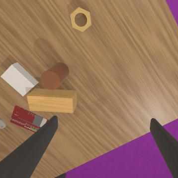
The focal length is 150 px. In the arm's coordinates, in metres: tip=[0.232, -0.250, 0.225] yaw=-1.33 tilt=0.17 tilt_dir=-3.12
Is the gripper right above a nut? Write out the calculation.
Nut: pixel (74, 20)
Spot straight below the gripper: (107, 72)
Error right in the image ≈ -0.057 m
Error up in the image ≈ 0.092 m
Image right, in the arm's axes = (cos(yaw), sin(yaw)) = (cos(-1.33), sin(-1.33)) = (0.238, -0.971)
Image up, in the arm's axes = (-sin(yaw), cos(yaw)) = (0.971, 0.238)
Move = error right · image right + error up · image up = -0.057 · (0.238, -0.971) + 0.092 · (0.971, 0.238) = (0.076, 0.077) m
New position = tip + move = (0.232, -0.250) + (0.076, 0.077) = (0.308, -0.173) m
Distance to move = √(0.076² + 0.077²) = 0.108 m
Lined up (within 0.02 m)? 0.108 ≥ 0.02, so no
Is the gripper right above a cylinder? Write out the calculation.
Cylinder: pixel (54, 76)
Spot straight below the gripper: (107, 72)
Error right in the image ≈ -0.086 m
Error up in the image ≈ 0.009 m (measured parallel to the ground, though from here the point appears below the landing spot)
Image right, in the arm's axes = (cos(yaw), sin(yaw)) = (cos(-1.33), sin(-1.33)) = (0.238, -0.971)
Image up, in the arm's axes = (-sin(yaw), cos(yaw)) = (0.971, 0.238)
Move = error right · image right + error up · image up = -0.086 · (0.238, -0.971) + 0.009 · (0.971, 0.238) = (-0.012, 0.086) m
New position = tip + move = (0.232, -0.250) + (-0.012, 0.086) = (0.220, -0.164) m
Distance to move = √((-0.012)² + 0.086²) = 0.087 m
Lined up (within 0.02 m)? 0.087 ≥ 0.02, so no
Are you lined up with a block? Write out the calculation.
Block: pixel (52, 100)
Spot straight below the gripper: (107, 72)
Error right in the image ≈ -0.105 m
Error up in the image ≈ -0.048 m
Image right, in the arm's axes = (cos(yaw), sin(yaw)) = (cos(-1.33), sin(-1.33)) = (0.238, -0.971)
Image up, in the arm's axes = (-sin(yaw), cos(yaw)) = (0.971, 0.238)
Move = error right · image right + error up · image up = -0.105 · (0.238, -0.971) + (-0.048) · (0.971, 0.238) = (-0.072, 0.091) m
New position = tip + move = (0.232, -0.250) + (-0.072, 0.091) = (0.160, -0.159) m
Distance to move = √((-0.072)² + 0.091²) = 0.116 m
Lined up (within 0.02 m)? 0.116 ≥ 0.02, so no
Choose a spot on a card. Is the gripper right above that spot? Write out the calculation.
Card: pixel (27, 119)
Spot straight below the gripper: (107, 72)
Error right in the image ≈ -0.187 m
Error up in the image ≈ -0.122 m
Image right, in the arm's axes = (cos(yaw), sin(yaw)) = (cos(-1.33), sin(-1.33)) = (0.238, -0.971)
Image up, in the arm's axes = (-sin(yaw), cos(yaw)) = (0.971, 0.238)
Move = error right · image right + error up · image up = -0.187 · (0.238, -0.971) + (-0.122) · (0.971, 0.238) = (-0.163, 0.153) m
New position = tip + move = (0.232, -0.250) + (-0.163, 0.153) = (0.069, -0.097) m
Distance to move = √((-0.163)² + 0.153²) = 0.224 m
Lined up (within 0.02 m)? 0.224 ≥ 0.02, so no
